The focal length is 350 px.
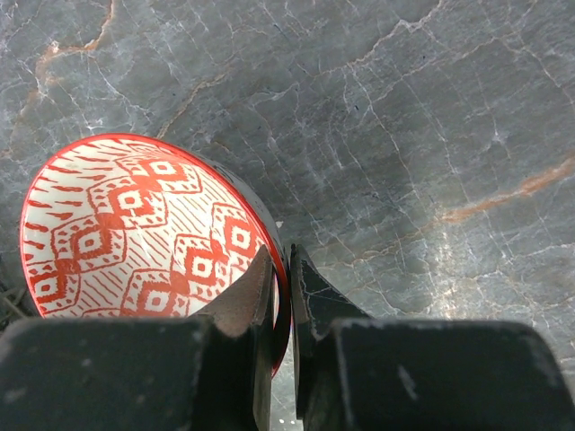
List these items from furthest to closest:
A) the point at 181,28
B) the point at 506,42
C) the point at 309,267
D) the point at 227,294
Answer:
the point at 181,28 → the point at 506,42 → the point at 309,267 → the point at 227,294

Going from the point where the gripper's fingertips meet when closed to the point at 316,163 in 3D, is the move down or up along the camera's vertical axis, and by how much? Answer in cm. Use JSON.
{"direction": "up", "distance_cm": 4.3}

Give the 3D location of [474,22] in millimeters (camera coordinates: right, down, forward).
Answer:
(75, -77, 139)

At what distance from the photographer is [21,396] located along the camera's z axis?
0.030 m

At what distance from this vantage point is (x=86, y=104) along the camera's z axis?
201 millimetres

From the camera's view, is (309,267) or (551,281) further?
(551,281)

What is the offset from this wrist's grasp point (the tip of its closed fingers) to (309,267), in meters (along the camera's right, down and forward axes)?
(0.009, 0.000, -0.034)

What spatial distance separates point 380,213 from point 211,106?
10.1cm

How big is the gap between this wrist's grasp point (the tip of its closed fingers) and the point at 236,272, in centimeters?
3.0

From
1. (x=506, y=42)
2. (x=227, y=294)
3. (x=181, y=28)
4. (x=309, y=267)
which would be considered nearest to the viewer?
(x=227, y=294)

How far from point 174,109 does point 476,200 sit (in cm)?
15.6

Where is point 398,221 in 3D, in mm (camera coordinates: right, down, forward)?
(53, 2, 168)

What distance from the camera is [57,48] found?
196 millimetres

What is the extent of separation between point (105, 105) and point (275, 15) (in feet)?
0.357

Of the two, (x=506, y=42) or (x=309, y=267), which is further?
(x=506, y=42)

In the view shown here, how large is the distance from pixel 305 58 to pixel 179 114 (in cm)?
7.3

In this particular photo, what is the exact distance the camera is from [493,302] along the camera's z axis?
16.6cm

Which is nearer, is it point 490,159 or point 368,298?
point 490,159

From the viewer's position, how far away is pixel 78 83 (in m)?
0.198

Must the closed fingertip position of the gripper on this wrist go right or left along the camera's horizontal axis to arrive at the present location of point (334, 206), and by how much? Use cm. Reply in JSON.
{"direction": "right", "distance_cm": 2.5}

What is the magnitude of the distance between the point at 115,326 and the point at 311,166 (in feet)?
0.481

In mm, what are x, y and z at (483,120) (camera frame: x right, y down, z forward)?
(83, -40, 147)

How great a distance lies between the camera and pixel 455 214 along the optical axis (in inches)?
6.30

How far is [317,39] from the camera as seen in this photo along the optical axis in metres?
0.157

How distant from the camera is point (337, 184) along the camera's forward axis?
0.565ft

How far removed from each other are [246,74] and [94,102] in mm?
95

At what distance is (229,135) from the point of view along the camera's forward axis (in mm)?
181
